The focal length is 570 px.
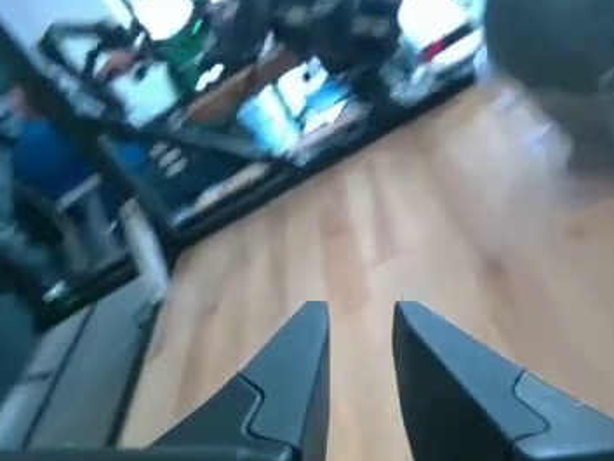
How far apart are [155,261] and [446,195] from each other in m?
0.417

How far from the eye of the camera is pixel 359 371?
17.07 inches

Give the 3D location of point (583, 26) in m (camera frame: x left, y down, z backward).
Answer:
(-0.210, -0.154, -0.424)

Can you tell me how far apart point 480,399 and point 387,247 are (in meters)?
0.485

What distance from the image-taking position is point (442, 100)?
2.486ft

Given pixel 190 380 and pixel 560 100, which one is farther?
pixel 190 380

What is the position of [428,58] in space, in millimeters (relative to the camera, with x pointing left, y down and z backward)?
(-174, -246, -805)

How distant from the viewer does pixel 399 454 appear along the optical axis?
353 mm

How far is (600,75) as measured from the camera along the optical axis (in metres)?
0.414

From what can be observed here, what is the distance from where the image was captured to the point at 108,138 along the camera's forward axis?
0.766 metres

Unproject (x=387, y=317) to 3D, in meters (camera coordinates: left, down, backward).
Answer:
(-0.067, 0.072, -0.468)

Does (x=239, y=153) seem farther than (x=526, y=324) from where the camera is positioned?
Yes

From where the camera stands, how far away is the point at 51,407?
2857 mm

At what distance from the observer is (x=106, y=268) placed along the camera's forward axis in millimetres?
911

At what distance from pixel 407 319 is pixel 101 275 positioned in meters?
0.873

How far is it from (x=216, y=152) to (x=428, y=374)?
725 mm

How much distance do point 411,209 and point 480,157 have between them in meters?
0.093

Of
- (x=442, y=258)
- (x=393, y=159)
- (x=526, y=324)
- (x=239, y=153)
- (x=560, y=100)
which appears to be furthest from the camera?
(x=239, y=153)

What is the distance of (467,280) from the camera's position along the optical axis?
44.8cm

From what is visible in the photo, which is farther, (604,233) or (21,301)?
(21,301)

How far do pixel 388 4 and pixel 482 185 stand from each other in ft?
0.647

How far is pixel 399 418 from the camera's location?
0.375 m

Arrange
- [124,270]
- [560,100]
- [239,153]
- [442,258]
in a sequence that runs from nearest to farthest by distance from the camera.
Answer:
1. [560,100]
2. [442,258]
3. [239,153]
4. [124,270]
